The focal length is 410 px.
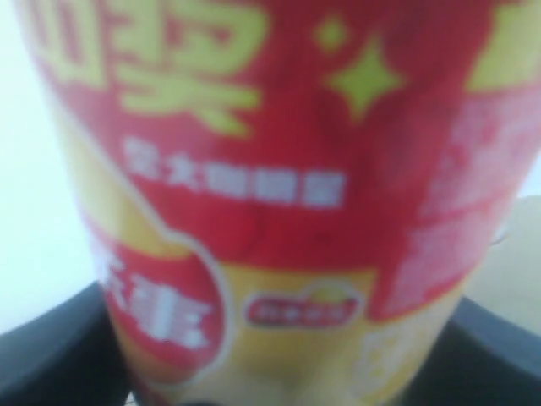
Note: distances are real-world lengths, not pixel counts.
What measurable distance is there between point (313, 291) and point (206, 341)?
0.019 metres

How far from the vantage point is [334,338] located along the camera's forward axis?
0.069 metres

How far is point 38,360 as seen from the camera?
65 millimetres

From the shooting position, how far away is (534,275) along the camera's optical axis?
0.392 meters

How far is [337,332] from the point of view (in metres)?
0.068

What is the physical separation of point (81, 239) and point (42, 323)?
0.255m

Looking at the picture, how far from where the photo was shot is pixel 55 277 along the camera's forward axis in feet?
1.030

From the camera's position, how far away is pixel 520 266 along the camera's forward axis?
1.289 feet

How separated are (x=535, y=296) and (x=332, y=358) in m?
0.417

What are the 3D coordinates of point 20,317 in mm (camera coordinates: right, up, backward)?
(-190, -102, -321)

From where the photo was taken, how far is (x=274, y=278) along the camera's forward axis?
0.063 m

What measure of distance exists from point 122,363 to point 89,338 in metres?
0.017

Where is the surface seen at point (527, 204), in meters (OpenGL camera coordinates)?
(0.222, -0.017, -0.362)

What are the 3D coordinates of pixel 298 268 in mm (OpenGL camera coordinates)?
(4, -13, -62)

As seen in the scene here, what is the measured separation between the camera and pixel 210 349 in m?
0.067

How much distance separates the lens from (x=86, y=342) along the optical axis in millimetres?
75
